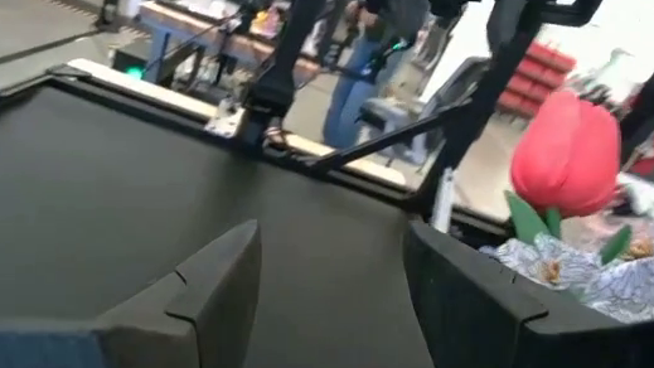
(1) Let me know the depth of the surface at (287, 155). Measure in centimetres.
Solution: 76.6 cm.
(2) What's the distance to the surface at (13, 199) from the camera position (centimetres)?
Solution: 42.8 cm.
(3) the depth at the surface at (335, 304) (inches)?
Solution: 19.7 in.
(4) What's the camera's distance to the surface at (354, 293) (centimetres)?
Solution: 53.0 cm.
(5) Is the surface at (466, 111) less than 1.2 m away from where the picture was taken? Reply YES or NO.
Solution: YES.
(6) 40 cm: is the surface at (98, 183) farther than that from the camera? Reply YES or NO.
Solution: YES.
